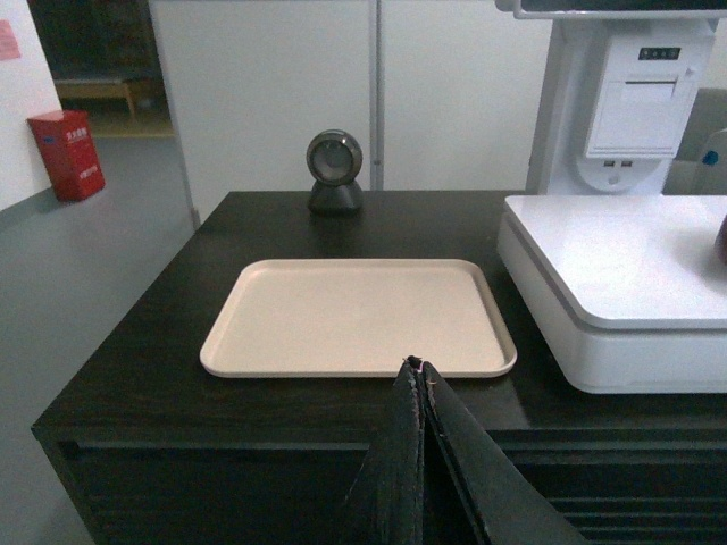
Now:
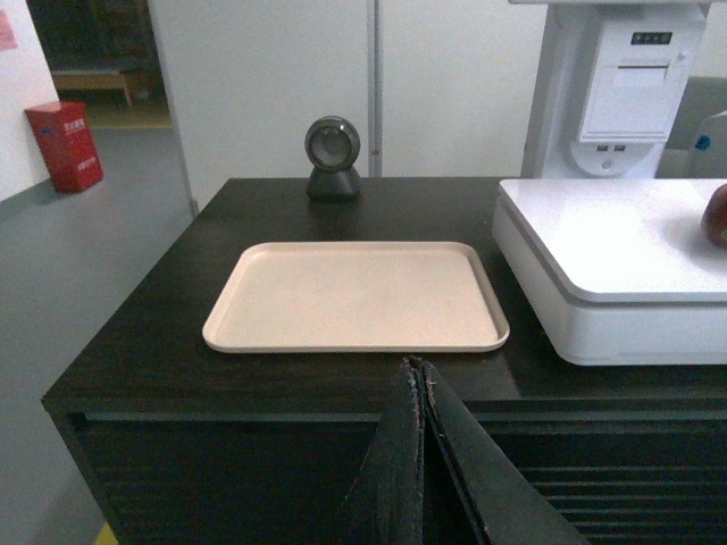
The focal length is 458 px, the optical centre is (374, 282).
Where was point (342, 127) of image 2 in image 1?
[344, 141]
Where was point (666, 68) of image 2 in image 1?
[674, 84]
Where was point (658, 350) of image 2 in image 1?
[672, 378]
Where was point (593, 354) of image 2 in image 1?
[604, 382]
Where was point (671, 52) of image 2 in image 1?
[680, 68]
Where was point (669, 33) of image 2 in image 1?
[677, 48]
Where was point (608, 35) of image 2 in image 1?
[615, 50]
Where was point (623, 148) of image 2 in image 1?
[629, 163]
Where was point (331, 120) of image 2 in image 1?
[332, 134]
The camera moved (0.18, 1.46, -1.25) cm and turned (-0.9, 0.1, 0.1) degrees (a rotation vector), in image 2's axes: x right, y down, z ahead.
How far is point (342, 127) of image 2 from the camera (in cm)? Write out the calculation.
Same point in image 1: (344, 141)
Lens distortion: small
Without the rotation = (344, 141) rotated by (0.9, -0.1, -0.1) degrees = (343, 133)
Disparity in y = 133 - 127 = 6 px, too small to triangulate
Depth by eye: about 75.1 cm
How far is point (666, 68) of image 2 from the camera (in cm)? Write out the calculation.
Same point in image 1: (674, 84)
Lens distortion: small
Without the rotation = (674, 84) rotated by (0.9, -0.1, -0.1) degrees = (675, 75)
Disparity in x = 675 - 666 = 9 px, too small to triangulate
Depth by eye: about 57.3 cm
